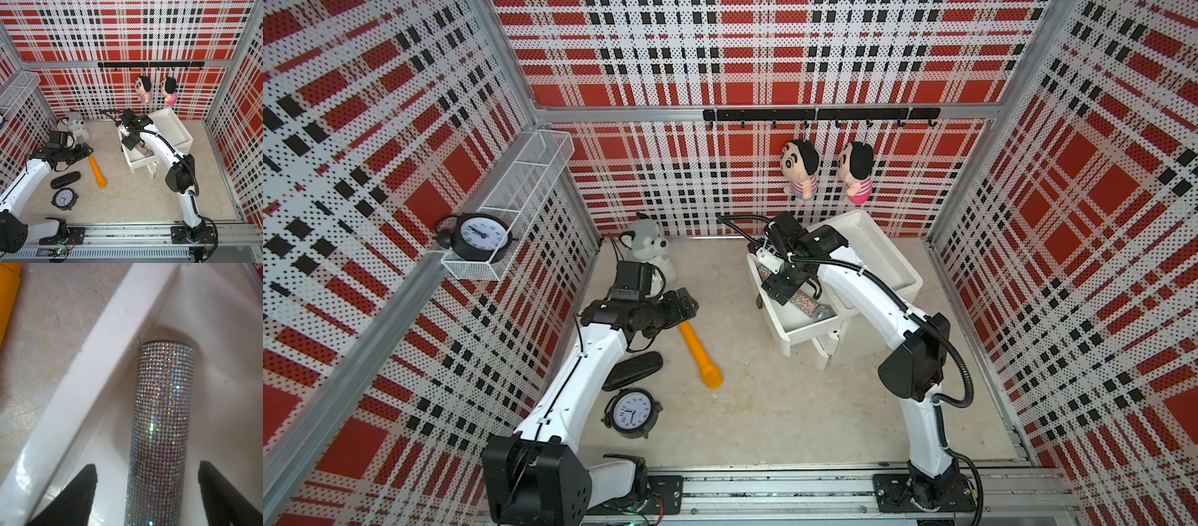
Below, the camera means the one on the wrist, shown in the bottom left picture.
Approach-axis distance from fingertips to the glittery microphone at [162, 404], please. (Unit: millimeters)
19 millimeters.
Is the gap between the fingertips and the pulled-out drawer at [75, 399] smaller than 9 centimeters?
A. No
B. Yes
B
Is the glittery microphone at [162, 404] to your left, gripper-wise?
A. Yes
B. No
B
